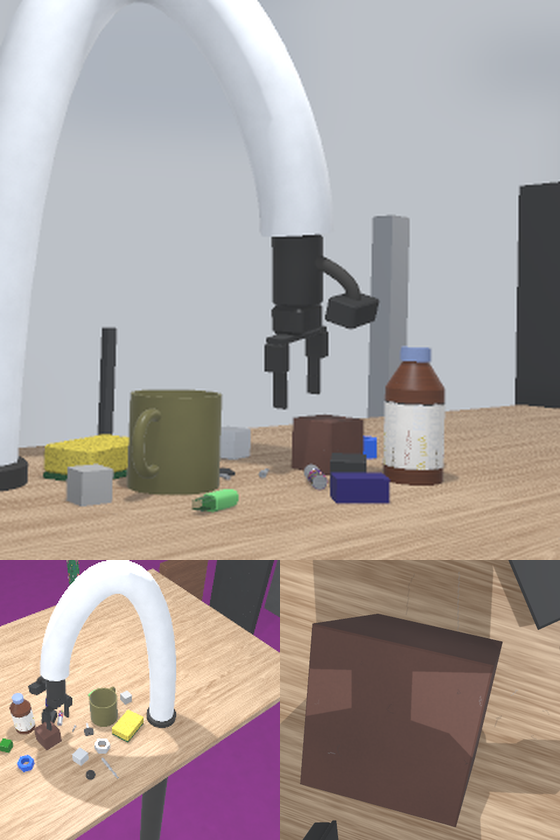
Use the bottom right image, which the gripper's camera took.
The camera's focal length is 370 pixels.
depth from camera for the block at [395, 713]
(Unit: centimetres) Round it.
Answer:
11 centimetres.
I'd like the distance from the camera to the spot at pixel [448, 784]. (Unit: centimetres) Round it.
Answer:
It's about 11 centimetres away.
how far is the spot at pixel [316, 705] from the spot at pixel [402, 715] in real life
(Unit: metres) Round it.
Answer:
About 0.03 metres apart.
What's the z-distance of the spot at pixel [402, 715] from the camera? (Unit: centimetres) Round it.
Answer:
11 centimetres or so.
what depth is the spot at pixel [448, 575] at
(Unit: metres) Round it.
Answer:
Around 0.14 metres.
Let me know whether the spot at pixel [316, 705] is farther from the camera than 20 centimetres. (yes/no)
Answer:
no
